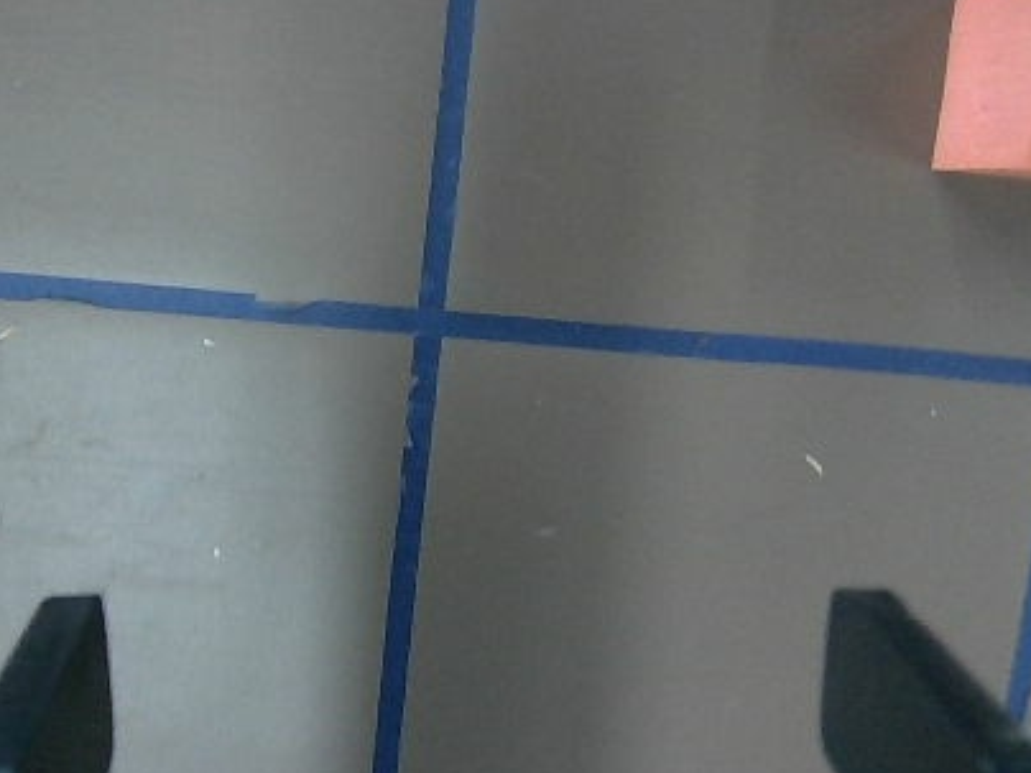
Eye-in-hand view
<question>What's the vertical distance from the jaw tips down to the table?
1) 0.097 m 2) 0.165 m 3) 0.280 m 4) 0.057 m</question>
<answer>3</answer>
